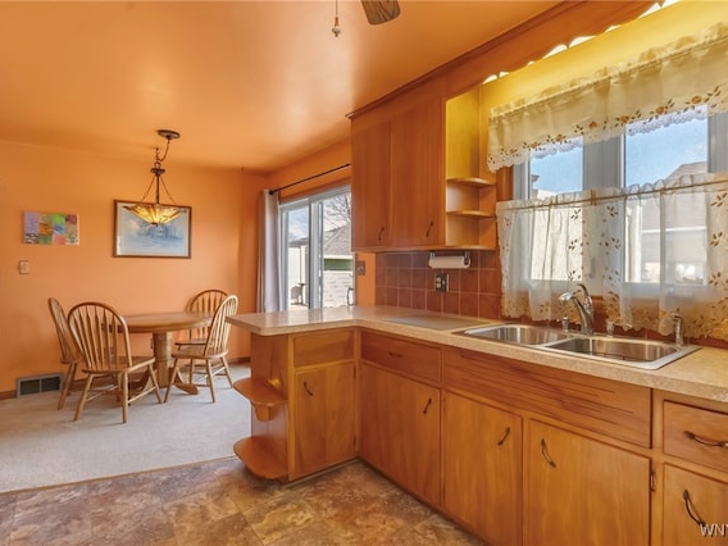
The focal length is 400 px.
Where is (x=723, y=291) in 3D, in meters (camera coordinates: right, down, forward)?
(1.34, 0.07, 1.50)

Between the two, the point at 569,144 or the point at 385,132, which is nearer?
the point at 569,144

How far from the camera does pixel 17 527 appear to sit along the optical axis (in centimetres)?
185

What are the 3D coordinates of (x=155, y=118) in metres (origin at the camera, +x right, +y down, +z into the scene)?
(-1.55, -1.15, 3.01)

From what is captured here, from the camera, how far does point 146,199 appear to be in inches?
172

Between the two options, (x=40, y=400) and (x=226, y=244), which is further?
(x=226, y=244)

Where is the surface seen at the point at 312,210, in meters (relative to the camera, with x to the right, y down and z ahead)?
(-0.54, -0.65, 4.22)

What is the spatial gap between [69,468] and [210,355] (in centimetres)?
137

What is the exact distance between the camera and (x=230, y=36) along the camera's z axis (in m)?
1.93

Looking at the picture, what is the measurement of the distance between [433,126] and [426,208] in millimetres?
458

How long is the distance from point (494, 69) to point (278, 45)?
41.9 inches

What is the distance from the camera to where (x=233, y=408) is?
3447 mm

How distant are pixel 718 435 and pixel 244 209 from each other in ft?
15.6

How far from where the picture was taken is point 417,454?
2.02 metres

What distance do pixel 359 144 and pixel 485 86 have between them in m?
0.88

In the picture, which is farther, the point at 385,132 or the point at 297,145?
the point at 297,145

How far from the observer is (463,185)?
7.59 feet

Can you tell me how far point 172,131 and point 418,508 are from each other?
3.23m

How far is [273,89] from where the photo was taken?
2496mm

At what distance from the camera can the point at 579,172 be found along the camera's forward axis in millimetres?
1995

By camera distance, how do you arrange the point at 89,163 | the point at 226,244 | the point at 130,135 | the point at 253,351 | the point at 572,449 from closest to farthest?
1. the point at 572,449
2. the point at 253,351
3. the point at 130,135
4. the point at 89,163
5. the point at 226,244

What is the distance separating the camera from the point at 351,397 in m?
2.38

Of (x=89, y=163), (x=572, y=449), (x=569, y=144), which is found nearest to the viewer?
(x=572, y=449)
